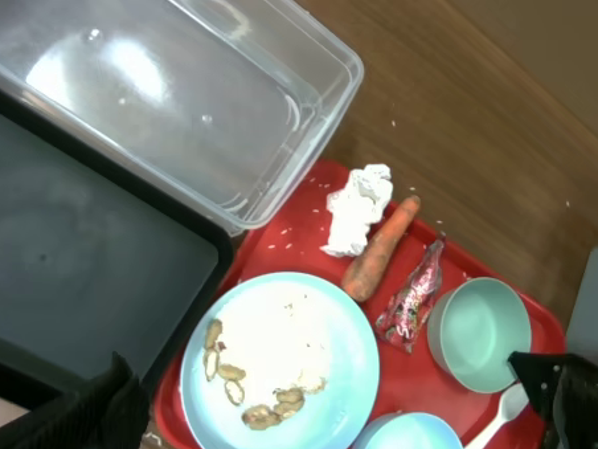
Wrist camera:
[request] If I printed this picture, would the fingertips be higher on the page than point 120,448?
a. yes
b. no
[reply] a.
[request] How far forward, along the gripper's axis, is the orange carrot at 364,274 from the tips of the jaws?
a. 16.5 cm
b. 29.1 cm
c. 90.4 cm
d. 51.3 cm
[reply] b.
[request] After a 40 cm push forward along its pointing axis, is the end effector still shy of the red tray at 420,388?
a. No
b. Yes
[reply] a.
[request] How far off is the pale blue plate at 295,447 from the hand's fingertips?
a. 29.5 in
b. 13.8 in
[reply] b.
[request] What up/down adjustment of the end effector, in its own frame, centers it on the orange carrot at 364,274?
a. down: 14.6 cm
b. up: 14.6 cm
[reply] a.
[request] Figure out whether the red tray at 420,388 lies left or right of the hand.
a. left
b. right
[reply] b.
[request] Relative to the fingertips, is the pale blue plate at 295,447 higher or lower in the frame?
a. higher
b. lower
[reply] b.
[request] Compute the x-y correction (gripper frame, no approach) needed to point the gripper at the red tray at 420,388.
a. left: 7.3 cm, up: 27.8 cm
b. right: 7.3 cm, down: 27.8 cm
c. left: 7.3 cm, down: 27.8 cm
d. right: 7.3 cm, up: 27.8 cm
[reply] b.
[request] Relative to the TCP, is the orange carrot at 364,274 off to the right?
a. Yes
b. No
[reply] a.
